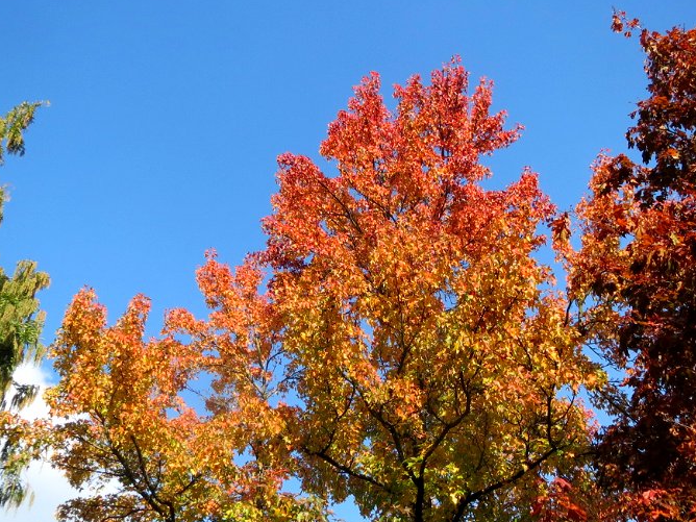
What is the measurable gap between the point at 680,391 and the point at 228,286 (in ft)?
33.2

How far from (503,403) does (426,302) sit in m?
1.60

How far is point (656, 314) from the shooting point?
5270mm

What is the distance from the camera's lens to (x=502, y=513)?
8210 mm

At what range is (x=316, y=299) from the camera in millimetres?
8181

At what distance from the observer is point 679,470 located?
4649 mm

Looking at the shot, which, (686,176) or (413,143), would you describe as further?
(413,143)

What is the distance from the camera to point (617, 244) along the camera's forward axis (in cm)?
753

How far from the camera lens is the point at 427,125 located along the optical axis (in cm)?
1384

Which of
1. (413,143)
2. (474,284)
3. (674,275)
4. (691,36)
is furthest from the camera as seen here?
(413,143)

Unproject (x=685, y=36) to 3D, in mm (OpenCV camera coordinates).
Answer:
(3355, -2228, 6259)

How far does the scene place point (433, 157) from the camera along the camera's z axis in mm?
12750

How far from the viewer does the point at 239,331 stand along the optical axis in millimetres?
13186

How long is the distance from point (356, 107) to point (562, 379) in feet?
28.5

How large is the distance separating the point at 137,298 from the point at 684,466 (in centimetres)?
851

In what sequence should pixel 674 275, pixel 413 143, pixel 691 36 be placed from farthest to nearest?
pixel 413 143 → pixel 691 36 → pixel 674 275

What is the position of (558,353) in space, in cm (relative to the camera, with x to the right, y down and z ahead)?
(236, 104, 702)

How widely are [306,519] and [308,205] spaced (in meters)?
6.71

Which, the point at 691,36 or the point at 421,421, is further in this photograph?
the point at 421,421

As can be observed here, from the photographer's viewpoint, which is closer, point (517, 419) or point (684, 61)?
point (684, 61)

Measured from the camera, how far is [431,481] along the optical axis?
306 inches

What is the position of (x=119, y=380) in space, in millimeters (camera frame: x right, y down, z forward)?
(-2978, 1564, 8361)

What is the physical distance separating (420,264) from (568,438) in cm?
294
